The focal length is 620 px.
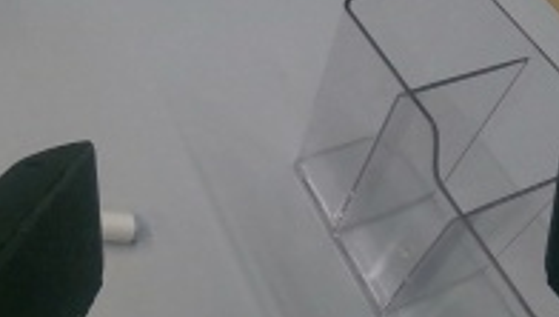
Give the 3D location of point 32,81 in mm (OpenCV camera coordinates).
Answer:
(-122, -38, 302)

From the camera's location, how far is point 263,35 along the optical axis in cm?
35.5

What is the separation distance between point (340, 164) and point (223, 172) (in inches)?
2.43

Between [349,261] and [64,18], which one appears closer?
[349,261]

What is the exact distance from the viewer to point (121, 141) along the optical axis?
0.955 feet

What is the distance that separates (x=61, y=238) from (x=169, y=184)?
8.12 inches

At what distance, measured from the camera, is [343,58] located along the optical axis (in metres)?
0.234

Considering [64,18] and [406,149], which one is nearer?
[406,149]

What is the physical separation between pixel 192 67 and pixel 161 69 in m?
0.017

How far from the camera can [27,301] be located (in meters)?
0.070

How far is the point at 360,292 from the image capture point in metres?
0.272

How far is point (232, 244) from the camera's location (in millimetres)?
272

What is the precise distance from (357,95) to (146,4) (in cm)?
17.0

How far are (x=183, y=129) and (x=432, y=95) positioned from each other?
12.9cm

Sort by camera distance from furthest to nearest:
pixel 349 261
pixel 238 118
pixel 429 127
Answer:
pixel 238 118 → pixel 349 261 → pixel 429 127

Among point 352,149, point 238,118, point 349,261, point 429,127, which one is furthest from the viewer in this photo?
point 238,118

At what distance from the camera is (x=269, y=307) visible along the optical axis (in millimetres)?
259

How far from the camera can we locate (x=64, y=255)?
0.260ft

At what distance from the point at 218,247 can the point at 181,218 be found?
21mm

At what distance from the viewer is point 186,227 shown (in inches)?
10.72

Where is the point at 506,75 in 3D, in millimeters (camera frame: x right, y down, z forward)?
(86, -32, 237)

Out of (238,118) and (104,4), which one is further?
(104,4)

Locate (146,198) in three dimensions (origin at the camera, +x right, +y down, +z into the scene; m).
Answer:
(-0.060, 0.018, 0.276)
